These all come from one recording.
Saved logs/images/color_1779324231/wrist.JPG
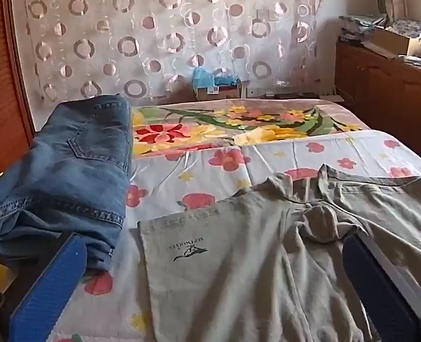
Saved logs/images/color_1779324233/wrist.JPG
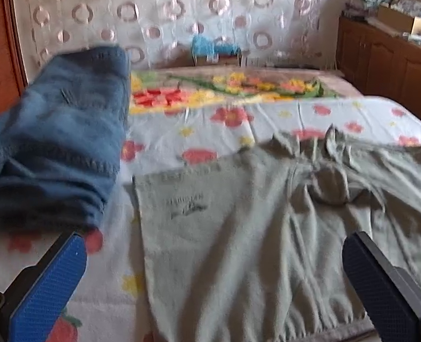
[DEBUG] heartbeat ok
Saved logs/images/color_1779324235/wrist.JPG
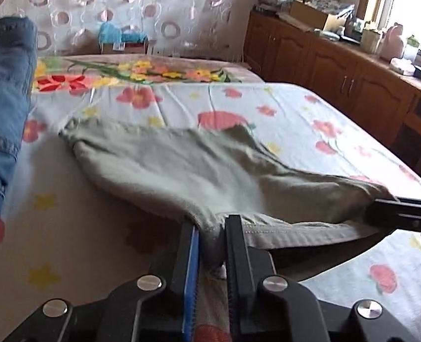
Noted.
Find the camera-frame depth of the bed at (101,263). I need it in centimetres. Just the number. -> 20.9
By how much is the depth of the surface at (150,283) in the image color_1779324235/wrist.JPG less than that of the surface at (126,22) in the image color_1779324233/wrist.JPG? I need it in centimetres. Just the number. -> 171.3
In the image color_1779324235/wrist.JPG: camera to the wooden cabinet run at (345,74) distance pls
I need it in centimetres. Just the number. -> 144.1
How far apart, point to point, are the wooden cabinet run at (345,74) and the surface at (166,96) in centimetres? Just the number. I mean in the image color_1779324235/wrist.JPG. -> 132.4
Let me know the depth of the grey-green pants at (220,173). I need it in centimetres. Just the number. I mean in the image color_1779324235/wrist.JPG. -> 26.0
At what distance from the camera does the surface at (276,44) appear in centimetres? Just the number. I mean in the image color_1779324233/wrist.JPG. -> 196.3
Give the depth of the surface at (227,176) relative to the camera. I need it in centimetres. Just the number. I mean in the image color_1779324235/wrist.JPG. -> 25.9
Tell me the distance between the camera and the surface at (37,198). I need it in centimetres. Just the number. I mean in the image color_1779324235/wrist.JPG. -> 24.3
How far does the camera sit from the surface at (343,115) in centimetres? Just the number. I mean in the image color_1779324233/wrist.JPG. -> 46.9
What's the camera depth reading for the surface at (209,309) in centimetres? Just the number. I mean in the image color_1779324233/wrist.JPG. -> 21.4
